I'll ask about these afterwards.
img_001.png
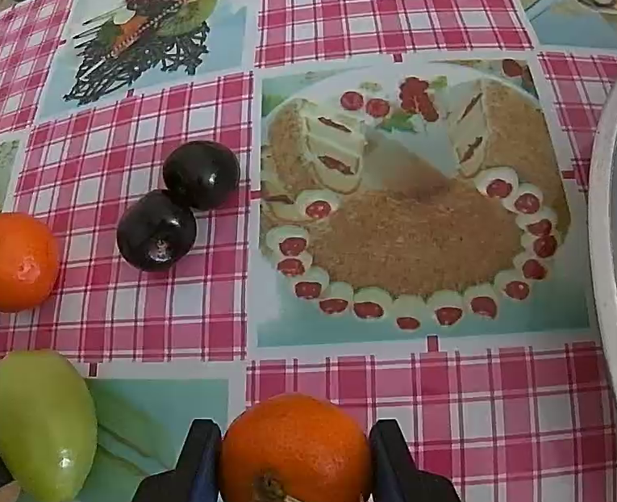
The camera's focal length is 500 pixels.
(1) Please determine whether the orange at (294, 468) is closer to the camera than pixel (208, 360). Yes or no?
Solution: yes
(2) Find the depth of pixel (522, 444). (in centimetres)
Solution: 13.3 cm
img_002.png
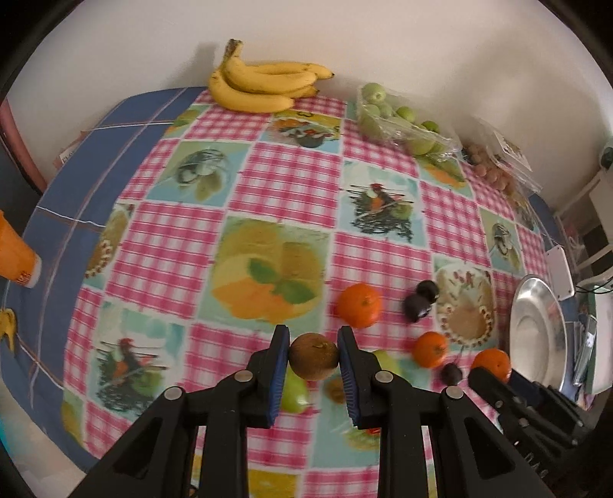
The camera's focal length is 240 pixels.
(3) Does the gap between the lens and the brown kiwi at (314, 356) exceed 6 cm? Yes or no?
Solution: yes
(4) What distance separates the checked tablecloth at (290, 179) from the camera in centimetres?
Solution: 27.1 cm
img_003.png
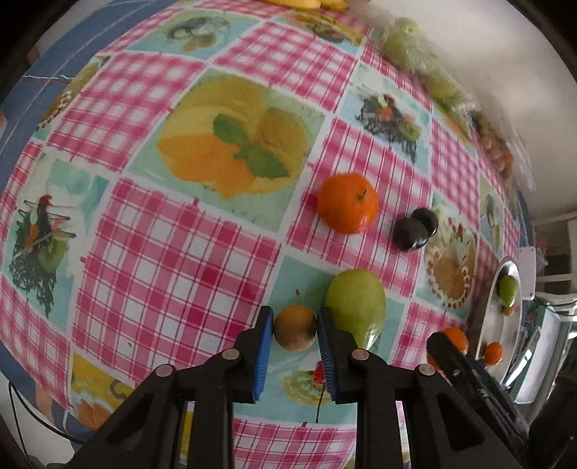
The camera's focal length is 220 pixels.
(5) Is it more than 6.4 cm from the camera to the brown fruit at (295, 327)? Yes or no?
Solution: yes
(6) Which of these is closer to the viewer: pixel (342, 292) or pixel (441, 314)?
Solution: pixel (342, 292)
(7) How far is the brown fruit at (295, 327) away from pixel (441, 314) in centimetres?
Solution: 16.6 cm
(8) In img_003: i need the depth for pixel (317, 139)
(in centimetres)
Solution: 15.3 cm
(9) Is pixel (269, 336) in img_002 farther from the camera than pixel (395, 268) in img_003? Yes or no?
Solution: yes
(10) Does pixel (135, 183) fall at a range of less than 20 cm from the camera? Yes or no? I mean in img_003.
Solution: yes
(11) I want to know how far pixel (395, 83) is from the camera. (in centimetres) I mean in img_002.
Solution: 32.6 cm
